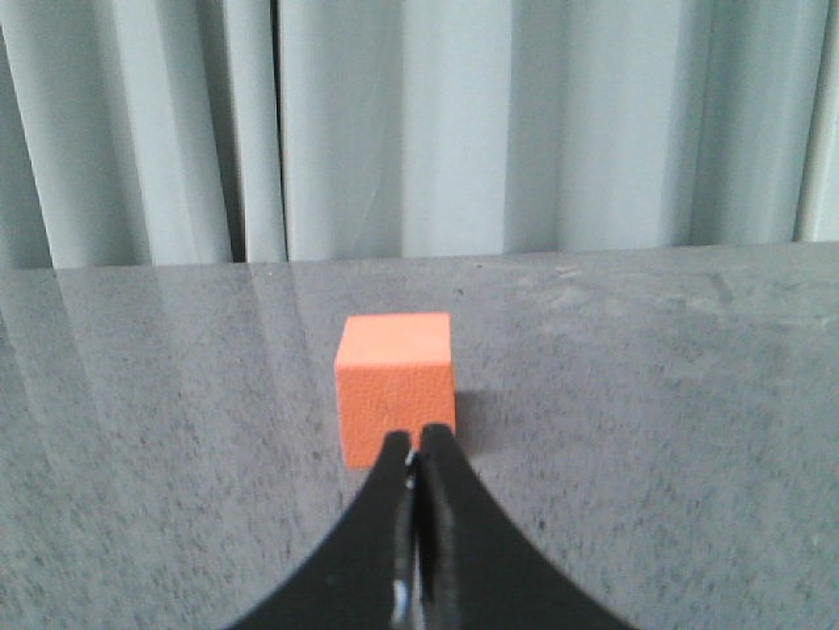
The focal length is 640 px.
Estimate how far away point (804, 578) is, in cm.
25.6
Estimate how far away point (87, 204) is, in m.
0.69
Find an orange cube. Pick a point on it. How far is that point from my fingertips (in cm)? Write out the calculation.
Where the fingertips would meet: pixel (431, 477), depth ≈ 11.7 cm
Orange cube: pixel (395, 370), depth ≈ 31.7 cm
Ahead = object depth - fingertip depth = 31.7 - 11.7 = 20.0 cm
Right of the fingertips ≈ -1.3 cm
Down from the fingertips ≈ 0.3 cm
Distance = √(ahead² + right² + down²) = √(20.0² + (-1.3)² + 0.3²) = 20.0 cm
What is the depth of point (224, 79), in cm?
64.5
